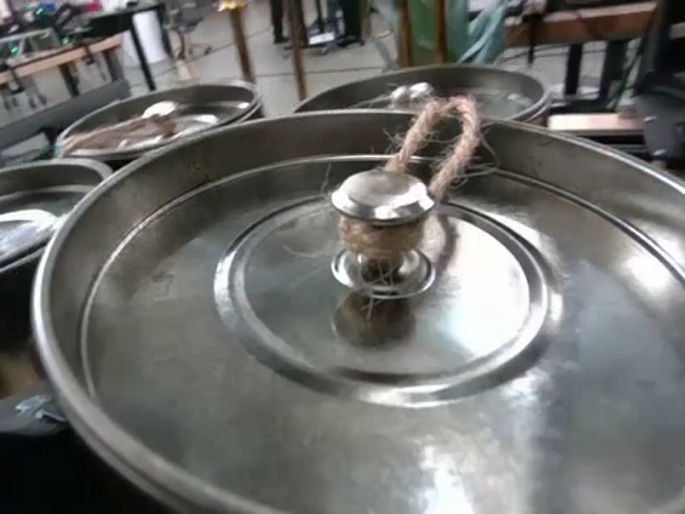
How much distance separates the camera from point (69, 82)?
Roughly 3.240 metres from the viewpoint.
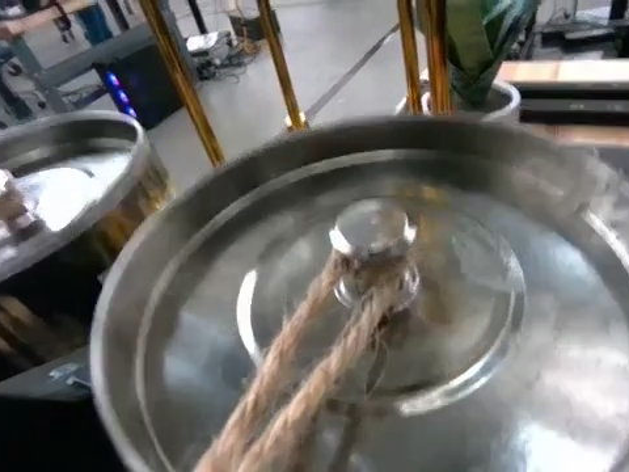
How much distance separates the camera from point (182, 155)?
Roughly 2.617 metres from the viewpoint.
